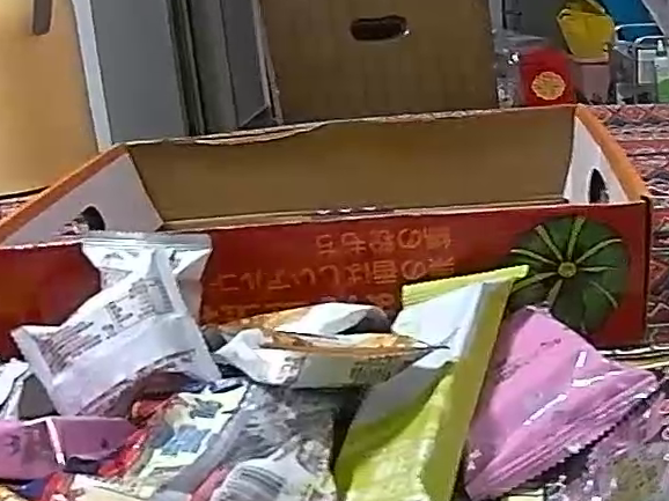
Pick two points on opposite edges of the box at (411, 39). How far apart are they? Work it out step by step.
Actual size ≈ 37.2 cm
Endpoints: (269, 52), (490, 32)
Size in the image = √((490 - 269)² + (52 - 32)²) = 222 px
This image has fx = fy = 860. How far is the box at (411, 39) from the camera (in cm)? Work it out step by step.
Distance = focal length × actual size / size in the image = 860 × 37.2 / 222 = 144.1 cm
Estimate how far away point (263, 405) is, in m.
0.304
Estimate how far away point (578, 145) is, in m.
0.543
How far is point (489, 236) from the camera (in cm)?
36.5
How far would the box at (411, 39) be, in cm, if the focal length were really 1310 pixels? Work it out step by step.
Distance = focal length × actual size / size in the image = 1310 × 37.2 / 222 = 219.5 cm
